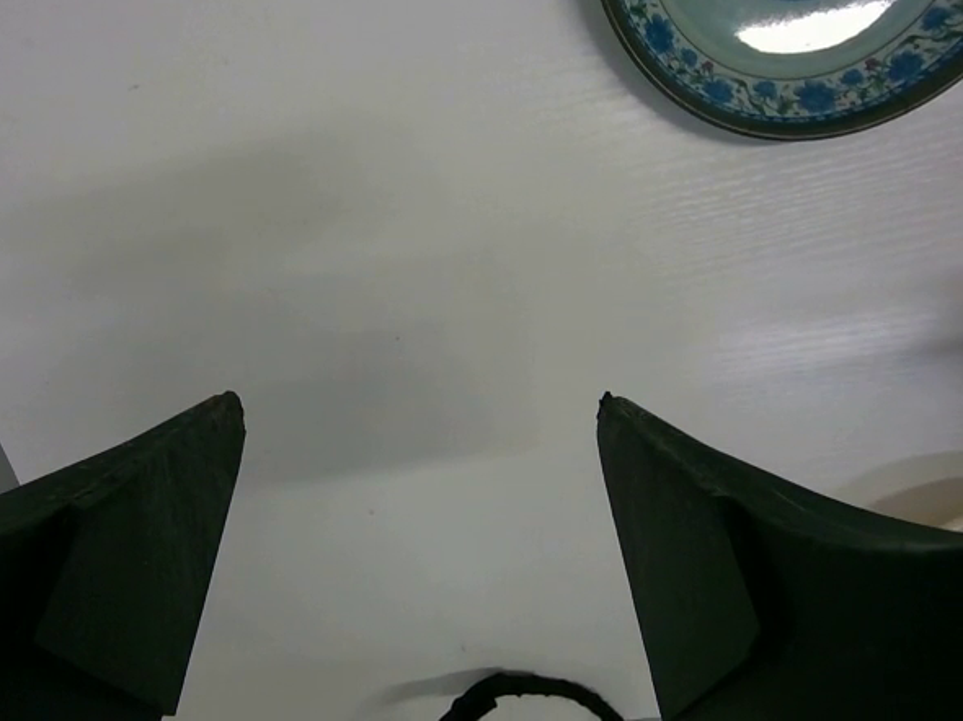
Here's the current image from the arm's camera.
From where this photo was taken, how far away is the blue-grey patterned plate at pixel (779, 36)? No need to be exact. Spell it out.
Two hundred twenty-one millimetres

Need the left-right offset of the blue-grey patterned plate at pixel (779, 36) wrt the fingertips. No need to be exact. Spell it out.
One hundred twenty-four millimetres right

